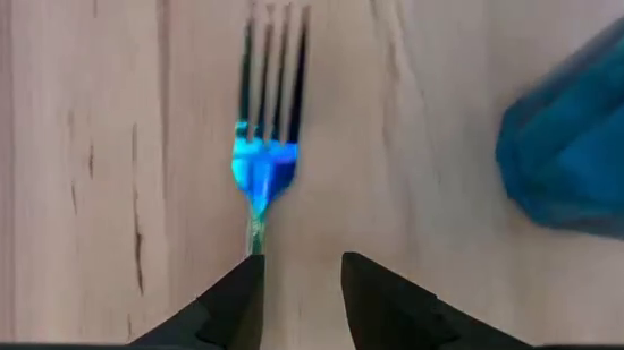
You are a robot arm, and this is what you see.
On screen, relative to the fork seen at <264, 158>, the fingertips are lower.
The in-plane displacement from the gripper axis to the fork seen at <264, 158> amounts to 1.4 cm to the left and 2.5 cm up.
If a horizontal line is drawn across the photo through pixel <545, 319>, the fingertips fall above it.
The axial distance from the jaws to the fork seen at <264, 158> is 4.0 cm.
